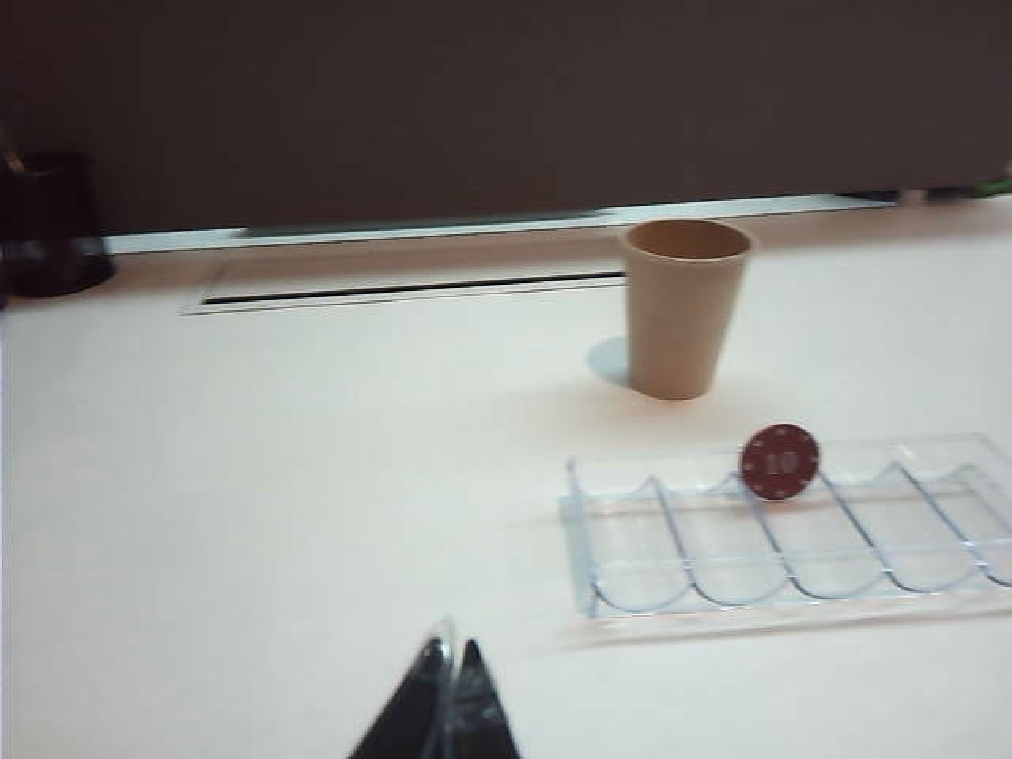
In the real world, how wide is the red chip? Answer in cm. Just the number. 3.8
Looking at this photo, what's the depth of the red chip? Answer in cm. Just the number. 33.7
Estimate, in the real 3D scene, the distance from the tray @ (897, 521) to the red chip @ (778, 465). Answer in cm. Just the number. 5.7
